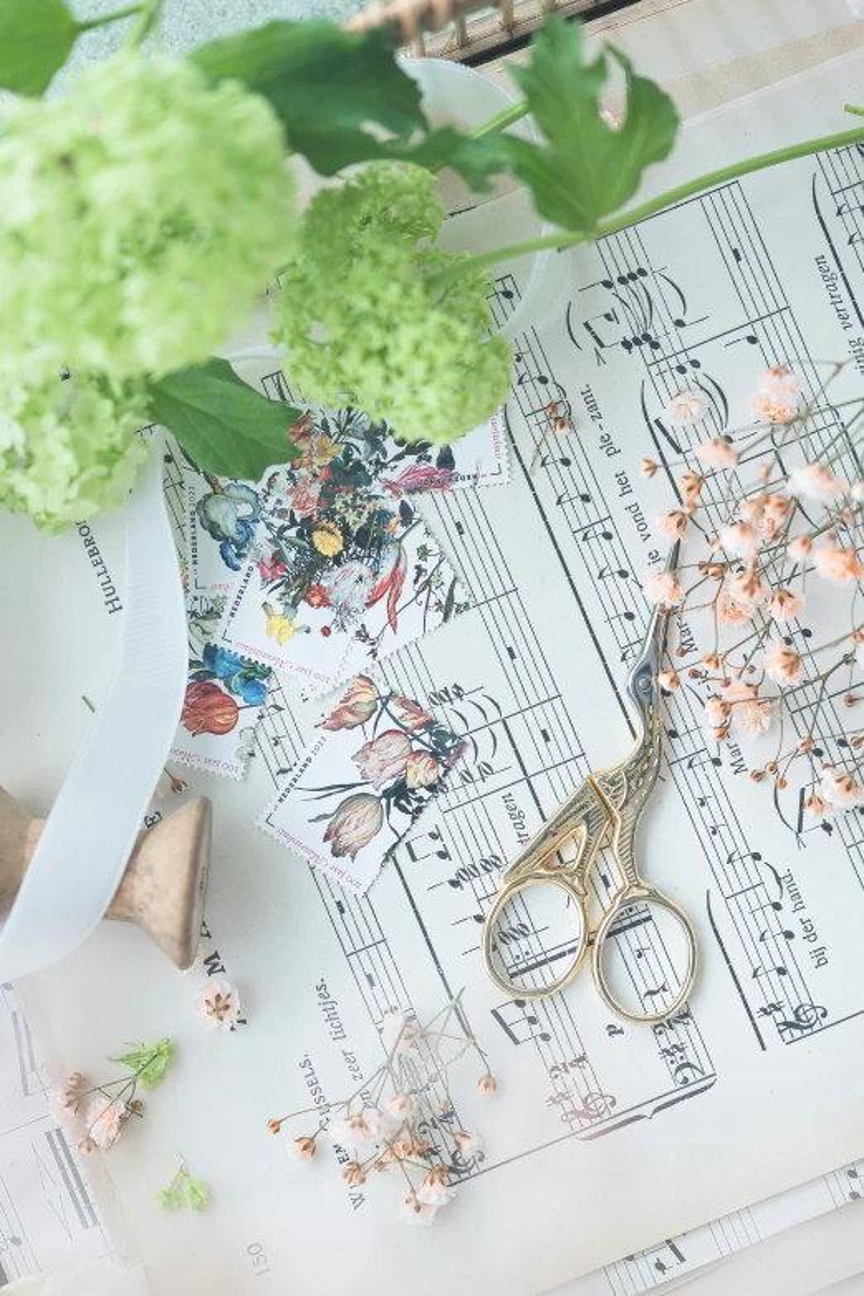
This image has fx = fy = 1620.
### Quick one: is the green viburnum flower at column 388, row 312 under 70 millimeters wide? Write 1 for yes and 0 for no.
1

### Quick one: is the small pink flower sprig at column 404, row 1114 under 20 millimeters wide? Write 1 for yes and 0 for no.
0

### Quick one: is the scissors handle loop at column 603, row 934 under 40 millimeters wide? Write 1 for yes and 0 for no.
1

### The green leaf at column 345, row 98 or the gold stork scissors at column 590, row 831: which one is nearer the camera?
The green leaf

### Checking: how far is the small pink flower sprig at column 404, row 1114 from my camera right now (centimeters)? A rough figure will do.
Approximately 32 centimeters

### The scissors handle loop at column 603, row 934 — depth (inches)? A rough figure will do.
Approximately 13 inches

